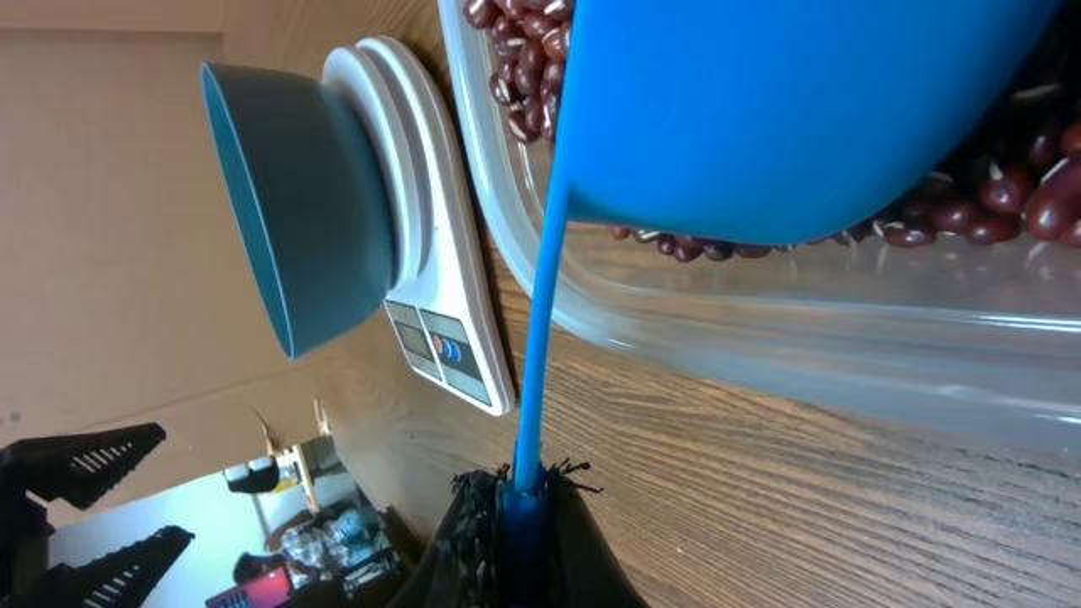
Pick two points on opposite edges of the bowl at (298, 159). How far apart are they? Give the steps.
Physical size ≈ 13.6 cm
Edge pixels: (271, 71), (348, 328)
Size in the image = √((348 - 271)² + (328 - 71)²) = 268 px
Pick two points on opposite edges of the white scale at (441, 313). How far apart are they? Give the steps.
Physical size ≈ 21.3 cm
Edge pixels: (370, 39), (471, 402)
Size in the image = √((471 - 370)² + (402 - 39)²) = 377 px
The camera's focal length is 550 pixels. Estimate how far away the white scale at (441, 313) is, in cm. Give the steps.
Distance = focal length × physical size / size in the image = 550 × 21.3 / 377 = 31.1 cm
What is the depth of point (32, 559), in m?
0.33
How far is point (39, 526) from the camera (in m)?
0.35
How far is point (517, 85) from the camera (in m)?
0.12
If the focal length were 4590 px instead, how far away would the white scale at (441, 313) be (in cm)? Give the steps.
Distance = focal length × physical size / size in the image = 4590 × 21.3 / 377 = 259.3 cm
